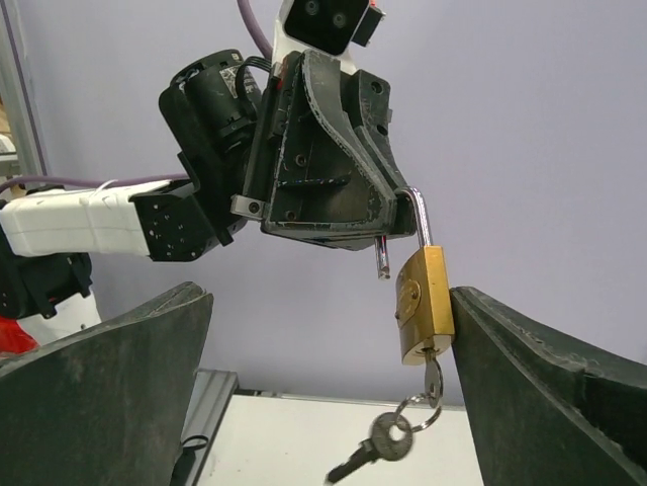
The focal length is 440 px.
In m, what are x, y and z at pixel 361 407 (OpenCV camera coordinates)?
(0.068, 0.295, 0.782)

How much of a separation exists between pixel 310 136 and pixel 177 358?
143 mm

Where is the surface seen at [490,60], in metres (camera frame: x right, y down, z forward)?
(0.229, -0.249, 0.586)

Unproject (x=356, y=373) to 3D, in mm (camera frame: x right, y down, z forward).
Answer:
(62, 245, 820)

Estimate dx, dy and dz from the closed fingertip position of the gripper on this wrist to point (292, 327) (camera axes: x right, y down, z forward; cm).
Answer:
(-5.7, 13.6, 64.5)

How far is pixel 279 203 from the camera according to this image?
0.22 meters

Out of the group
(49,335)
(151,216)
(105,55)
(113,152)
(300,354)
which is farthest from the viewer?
(300,354)

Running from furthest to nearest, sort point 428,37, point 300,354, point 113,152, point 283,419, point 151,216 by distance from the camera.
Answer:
point 300,354
point 283,419
point 113,152
point 428,37
point 151,216

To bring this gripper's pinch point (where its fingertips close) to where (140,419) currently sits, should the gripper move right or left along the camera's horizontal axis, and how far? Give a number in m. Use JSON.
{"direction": "left", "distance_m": 0.043}

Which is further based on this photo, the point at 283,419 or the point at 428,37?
the point at 283,419

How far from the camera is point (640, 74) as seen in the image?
1.874ft

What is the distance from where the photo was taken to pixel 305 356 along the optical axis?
2.684ft

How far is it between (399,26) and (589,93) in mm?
279

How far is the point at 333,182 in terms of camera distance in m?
0.20

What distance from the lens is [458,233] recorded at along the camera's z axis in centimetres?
69.1

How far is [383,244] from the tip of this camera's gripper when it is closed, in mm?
44

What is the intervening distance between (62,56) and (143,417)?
71.1 centimetres

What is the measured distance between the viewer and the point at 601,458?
65 mm

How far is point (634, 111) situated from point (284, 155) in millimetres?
599

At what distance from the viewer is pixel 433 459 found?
0.68 m

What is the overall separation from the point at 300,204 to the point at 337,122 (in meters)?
0.04

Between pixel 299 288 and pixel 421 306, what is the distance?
2.043 feet

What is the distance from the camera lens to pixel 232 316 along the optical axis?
799 millimetres

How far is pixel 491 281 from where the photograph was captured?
0.72 meters

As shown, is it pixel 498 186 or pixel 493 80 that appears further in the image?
pixel 498 186

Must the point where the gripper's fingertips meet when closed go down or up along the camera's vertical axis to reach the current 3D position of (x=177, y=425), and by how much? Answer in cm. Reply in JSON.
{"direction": "down", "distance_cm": 3.5}

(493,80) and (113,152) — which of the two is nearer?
(493,80)
